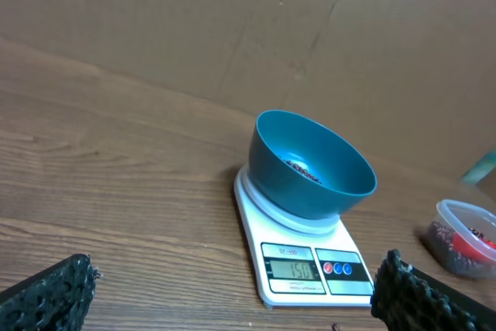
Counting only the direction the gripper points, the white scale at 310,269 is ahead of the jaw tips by 171 mm.
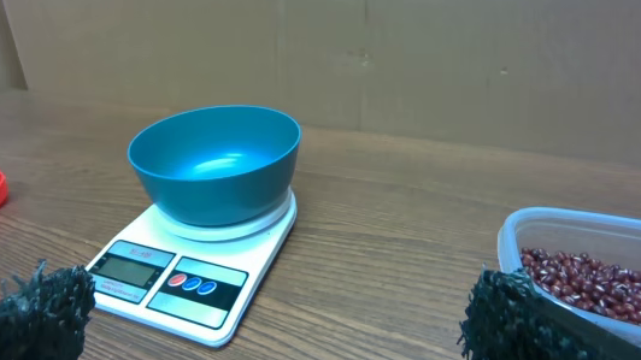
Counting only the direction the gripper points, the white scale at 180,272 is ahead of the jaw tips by 186 mm.
